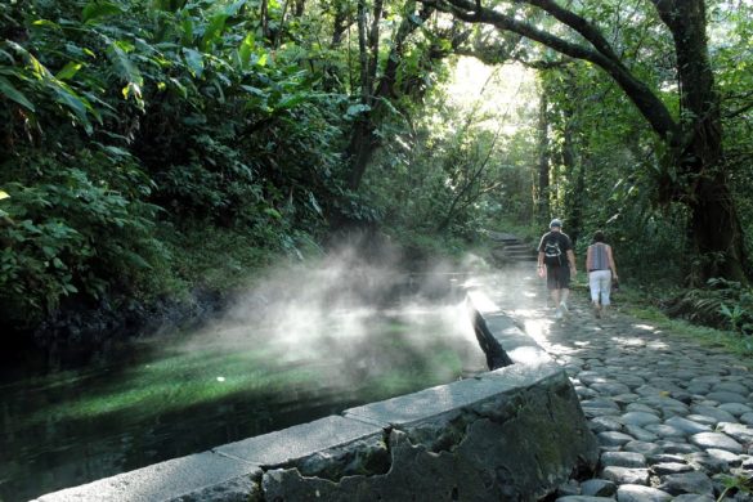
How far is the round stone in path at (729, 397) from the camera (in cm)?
495.3
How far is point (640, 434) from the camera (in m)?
4.066
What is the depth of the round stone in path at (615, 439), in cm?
397.9
